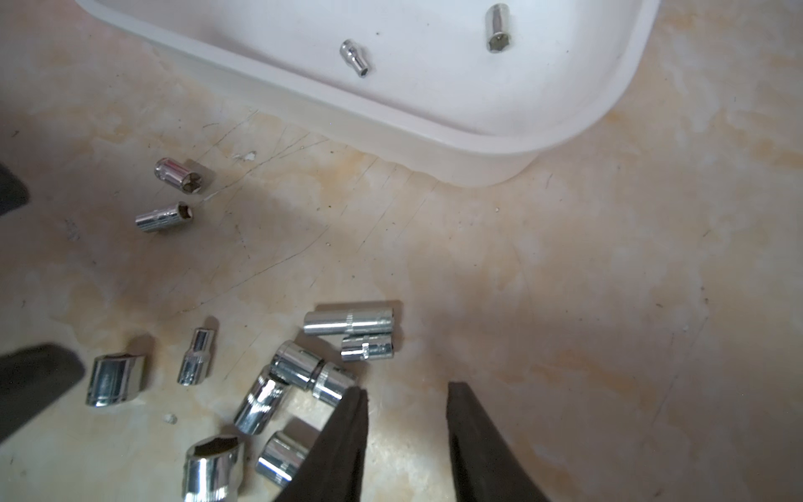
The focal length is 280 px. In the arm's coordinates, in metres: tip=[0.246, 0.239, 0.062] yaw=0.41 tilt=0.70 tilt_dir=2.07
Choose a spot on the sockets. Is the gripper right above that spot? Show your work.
Sockets: pixel (348, 323)
Spot straight below the gripper: (413, 376)
Error right in the image ≈ -0.033 m
Error up in the image ≈ 0.024 m
Image right, in the arm's axes = (cos(yaw), sin(yaw)) = (cos(0.41), sin(0.41)) = (0.917, 0.399)
Image up, in the arm's axes = (-sin(yaw), cos(yaw)) = (-0.399, 0.917)
Move = error right · image right + error up · image up = -0.033 · (0.917, 0.399) + 0.024 · (-0.399, 0.917) = (-0.040, 0.009) m
Goal = tip + move = (0.246, 0.239) + (-0.040, 0.009) = (0.206, 0.248) m
Distance to move = √((-0.040)² + 0.009²) = 0.041 m
Lined up (within 0.02 m)? 0.041 ≥ 0.02, so no
